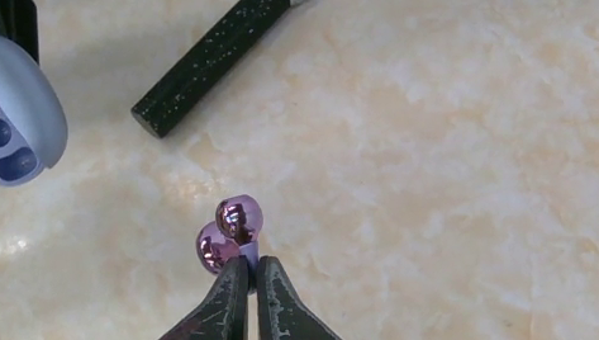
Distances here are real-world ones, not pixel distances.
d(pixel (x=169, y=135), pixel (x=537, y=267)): 34.3 cm
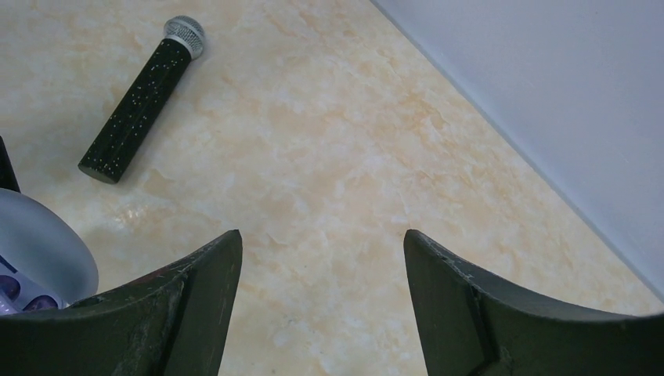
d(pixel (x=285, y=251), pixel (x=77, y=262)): 26.6 cm
